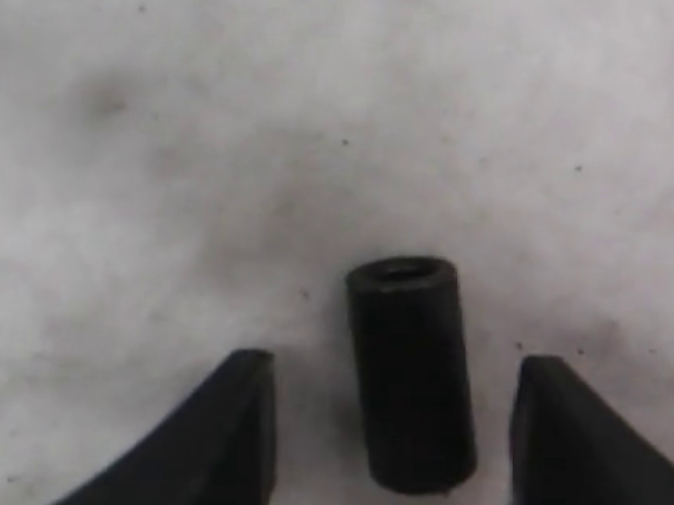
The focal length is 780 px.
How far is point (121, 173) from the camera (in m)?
0.11
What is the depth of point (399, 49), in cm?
12.3
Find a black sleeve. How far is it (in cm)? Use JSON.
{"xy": [408, 372], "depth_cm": 11.3}
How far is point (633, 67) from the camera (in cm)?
13.5
